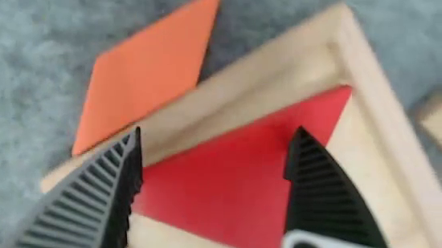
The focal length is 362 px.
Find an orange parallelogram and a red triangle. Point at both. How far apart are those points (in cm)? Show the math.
Orange parallelogram: pixel (149, 69), depth ≈ 12.0 cm
Red triangle: pixel (241, 174), depth ≈ 12.4 cm
Gap in the image plane ≈ 4.7 cm
Depth gap = 12.4 − 12.0 = 0.4 cm
Total distance = √(gap in the image plane² + depth gap²) = √(4.7² + 0.4²) = 4.7 cm
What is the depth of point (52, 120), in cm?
12.5
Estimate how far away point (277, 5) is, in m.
0.116
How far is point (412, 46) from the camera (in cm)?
11.8
